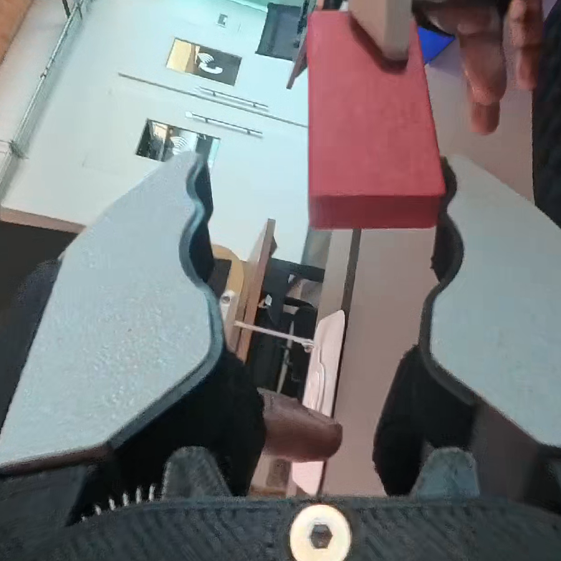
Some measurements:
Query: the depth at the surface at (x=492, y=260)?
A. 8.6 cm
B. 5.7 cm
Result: A
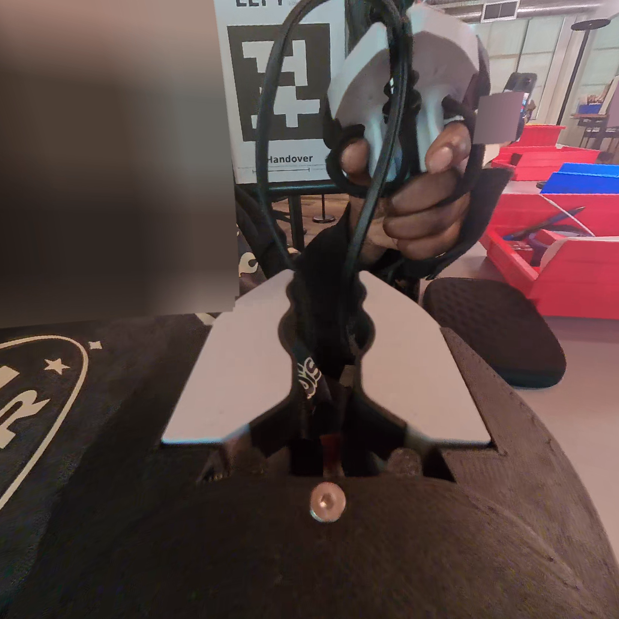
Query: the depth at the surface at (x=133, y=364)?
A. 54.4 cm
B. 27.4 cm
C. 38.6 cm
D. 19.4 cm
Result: D
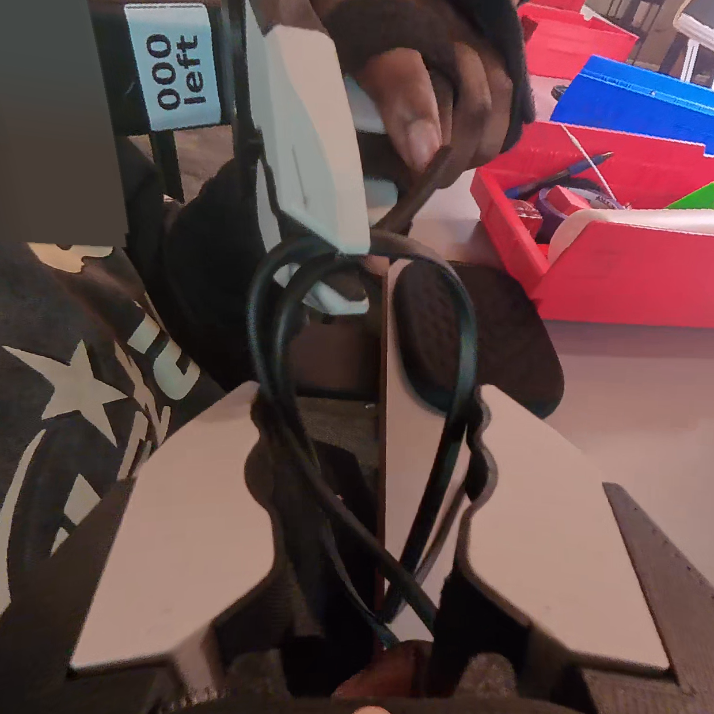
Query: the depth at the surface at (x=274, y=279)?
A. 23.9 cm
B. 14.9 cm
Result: B
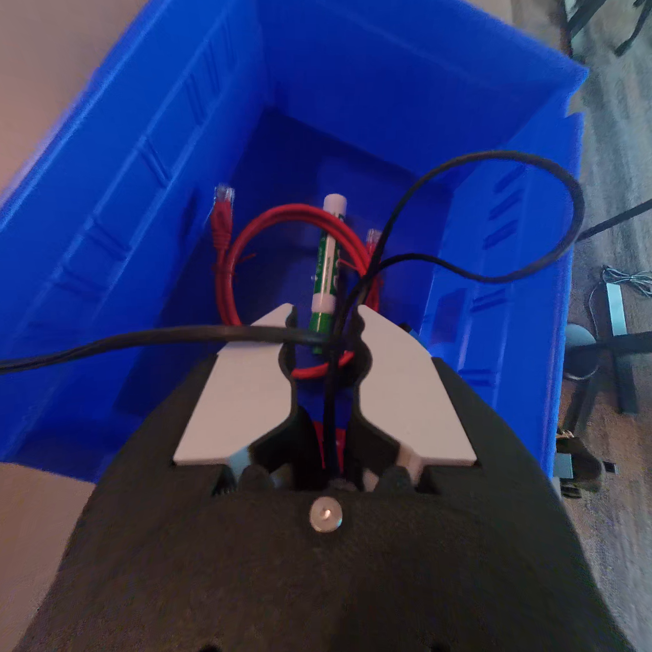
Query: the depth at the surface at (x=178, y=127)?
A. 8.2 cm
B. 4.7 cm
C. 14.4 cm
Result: C
